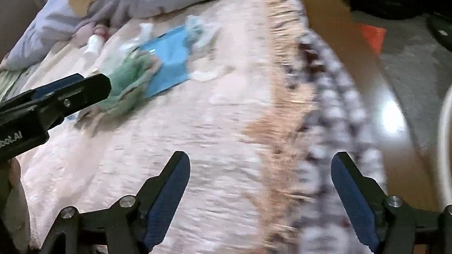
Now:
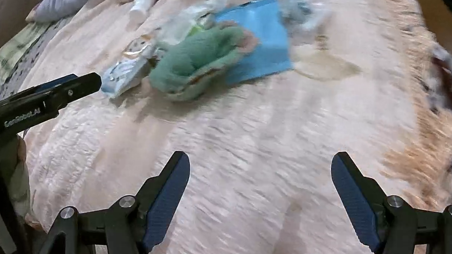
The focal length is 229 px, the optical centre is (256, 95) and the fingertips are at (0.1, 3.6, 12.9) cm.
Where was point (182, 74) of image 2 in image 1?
[114, 95]
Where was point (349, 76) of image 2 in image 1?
[226, 75]
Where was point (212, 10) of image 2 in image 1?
[139, 45]
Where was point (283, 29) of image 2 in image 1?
[185, 49]
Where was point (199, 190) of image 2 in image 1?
[124, 170]
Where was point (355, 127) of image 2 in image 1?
[224, 111]
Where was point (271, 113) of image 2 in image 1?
[171, 112]
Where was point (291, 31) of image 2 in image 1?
[192, 50]
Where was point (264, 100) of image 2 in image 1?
[168, 104]
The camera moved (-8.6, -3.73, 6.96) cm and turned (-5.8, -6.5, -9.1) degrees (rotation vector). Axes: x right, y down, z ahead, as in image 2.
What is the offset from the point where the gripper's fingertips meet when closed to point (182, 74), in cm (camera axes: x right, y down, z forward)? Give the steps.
Match in image 1: (114, 95)
Lens distortion: too large to triangulate
Estimated depth ≈ 22.5 cm
Right of the camera ≈ -7.6 cm
Down from the camera ≈ -2.2 cm
Offset = (right, down, depth) − fingertips = (-7.6, -2.2, 22.5) − (0.1, 3.6, 12.9) = (-7.7, -5.8, 9.6) cm
Between the fingers? no
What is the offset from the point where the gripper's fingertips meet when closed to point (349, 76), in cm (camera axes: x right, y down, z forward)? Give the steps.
Match in image 1: (226, 75)
Lens distortion: too large to triangulate
Estimated depth ≈ 19.9 cm
Right of the camera ≈ 8.7 cm
Down from the camera ≈ -1.8 cm
Offset = (right, down, depth) − fingertips = (8.7, -1.8, 19.9) − (0.1, 3.6, 12.9) = (8.6, -5.4, 7.0) cm
Between the fingers? no
